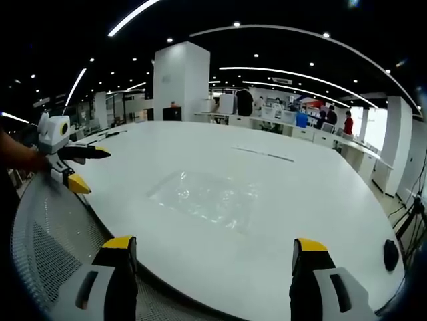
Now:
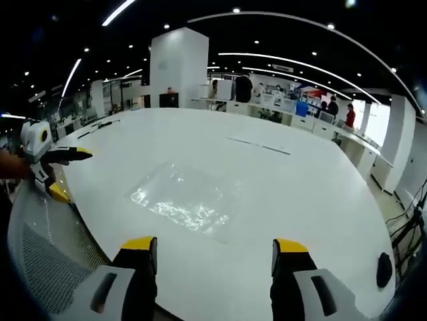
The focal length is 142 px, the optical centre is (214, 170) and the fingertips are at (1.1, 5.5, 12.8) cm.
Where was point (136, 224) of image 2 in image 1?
[157, 220]
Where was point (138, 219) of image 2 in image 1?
[159, 216]
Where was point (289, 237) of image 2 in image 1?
[308, 237]
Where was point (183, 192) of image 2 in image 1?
[199, 194]
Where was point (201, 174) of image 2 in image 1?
[214, 179]
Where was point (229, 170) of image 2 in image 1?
[240, 175]
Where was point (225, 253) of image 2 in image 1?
[245, 244]
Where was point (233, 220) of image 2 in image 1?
[249, 217]
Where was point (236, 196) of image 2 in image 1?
[248, 198]
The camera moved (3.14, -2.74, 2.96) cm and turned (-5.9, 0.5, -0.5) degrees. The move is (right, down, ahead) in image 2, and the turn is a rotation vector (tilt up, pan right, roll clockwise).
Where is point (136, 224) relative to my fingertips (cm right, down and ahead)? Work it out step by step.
In image 1: (157, 220)
Lens distortion: too large to triangulate
Estimated depth ≈ 21.7 cm
Right of the camera ≈ -14.1 cm
Down from the camera ≈ 9.8 cm
Offset = (right, down, depth) − fingertips = (-14.1, 9.8, 21.7) − (1.1, 5.5, 12.8) = (-15.2, 4.3, 8.9) cm
Between the fingers? no
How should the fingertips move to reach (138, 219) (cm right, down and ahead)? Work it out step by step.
In image 1: (159, 216)
Lens distortion: too large to triangulate
Estimated depth ≈ 22.7 cm
Right of the camera ≈ -14.1 cm
Down from the camera ≈ 9.2 cm
Offset = (right, down, depth) − fingertips = (-14.1, 9.2, 22.7) − (1.1, 5.5, 12.8) = (-15.2, 3.7, 9.9) cm
Between the fingers? no
